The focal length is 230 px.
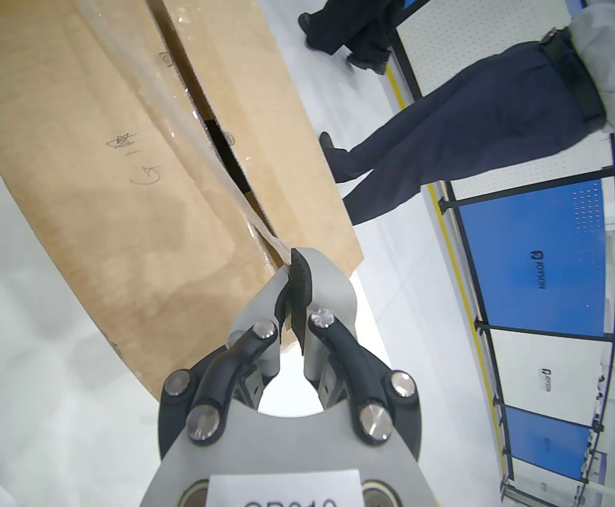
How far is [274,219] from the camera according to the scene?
7.71 inches

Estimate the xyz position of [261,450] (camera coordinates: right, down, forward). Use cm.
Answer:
(-0.9, 4.6, 5.4)

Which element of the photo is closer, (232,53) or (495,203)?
(232,53)

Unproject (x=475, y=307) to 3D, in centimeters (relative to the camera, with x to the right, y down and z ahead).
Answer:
(194.0, 57.9, 247.0)

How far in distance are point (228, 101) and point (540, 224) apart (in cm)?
250.2

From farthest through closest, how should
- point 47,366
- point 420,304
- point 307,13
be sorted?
point 420,304 > point 307,13 > point 47,366

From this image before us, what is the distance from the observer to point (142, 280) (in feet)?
0.49

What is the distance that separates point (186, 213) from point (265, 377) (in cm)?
12.7

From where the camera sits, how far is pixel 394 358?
1.58 metres

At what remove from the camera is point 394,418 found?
0.202 ft

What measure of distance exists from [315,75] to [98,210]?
4.930ft

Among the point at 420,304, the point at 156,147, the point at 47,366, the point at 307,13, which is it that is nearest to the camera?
the point at 156,147

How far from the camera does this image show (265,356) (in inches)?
3.16

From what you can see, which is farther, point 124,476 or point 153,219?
point 124,476

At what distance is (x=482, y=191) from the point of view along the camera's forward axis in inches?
74.92

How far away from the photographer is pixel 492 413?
2.87 metres

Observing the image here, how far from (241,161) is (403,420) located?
182 millimetres

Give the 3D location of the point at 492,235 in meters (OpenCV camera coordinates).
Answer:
(1.763, -0.174, 2.028)

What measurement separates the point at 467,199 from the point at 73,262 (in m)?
2.56

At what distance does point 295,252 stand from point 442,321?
2.42 meters

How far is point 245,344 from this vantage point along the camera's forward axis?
7.8 centimetres

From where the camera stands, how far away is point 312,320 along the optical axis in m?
0.08
